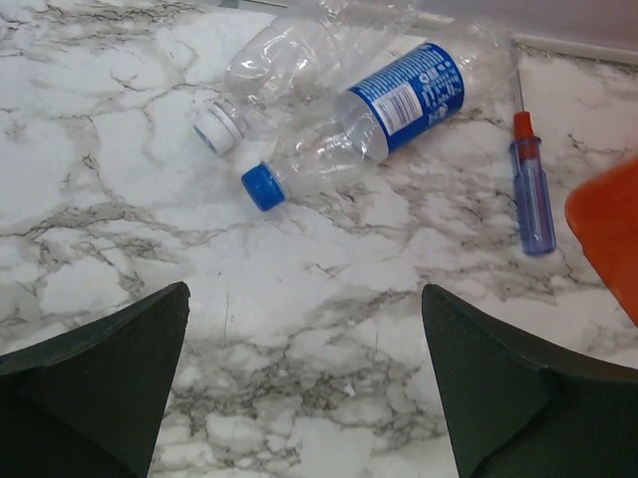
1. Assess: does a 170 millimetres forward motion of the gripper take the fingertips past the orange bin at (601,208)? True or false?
True.
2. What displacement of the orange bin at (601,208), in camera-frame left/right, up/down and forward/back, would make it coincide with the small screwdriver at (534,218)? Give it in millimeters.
left: 45, down: 7 and forward: 11
